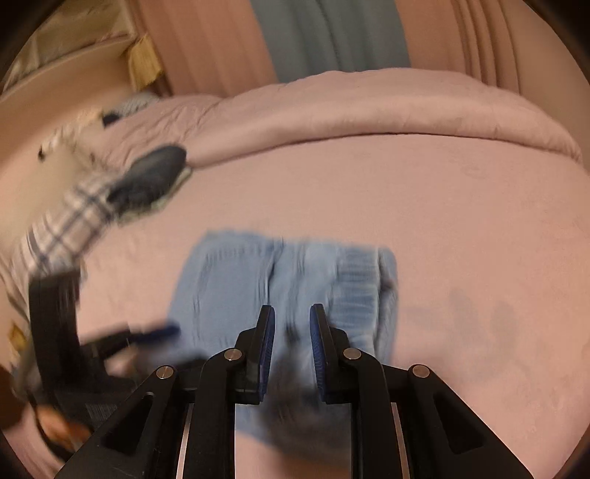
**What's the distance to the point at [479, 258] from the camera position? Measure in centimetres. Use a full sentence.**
The distance from the camera to the point at [479, 258] is 17.0 centimetres.

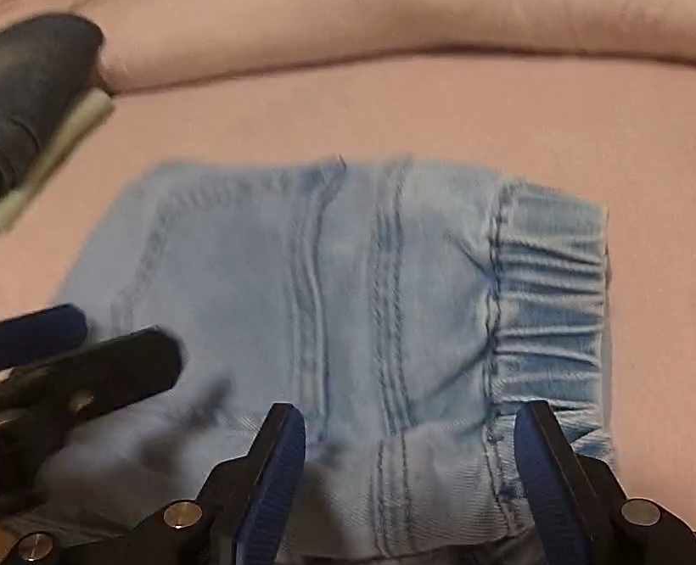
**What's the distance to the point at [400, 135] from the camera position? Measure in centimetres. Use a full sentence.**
The distance from the camera to the point at [400, 135] is 29.0 centimetres.

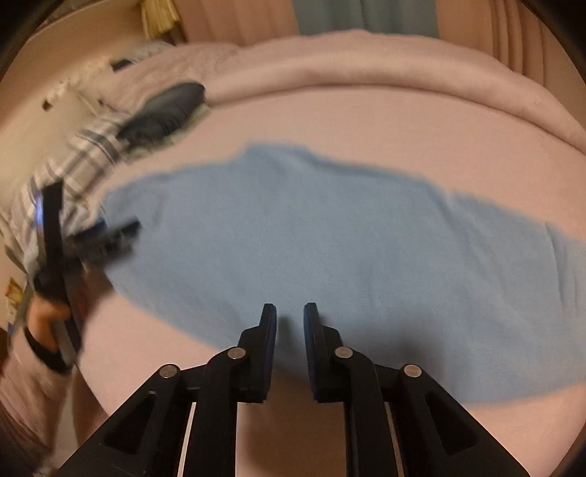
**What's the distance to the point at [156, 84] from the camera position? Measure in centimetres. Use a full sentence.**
The distance from the camera to the point at [156, 84] is 53.5 centimetres.

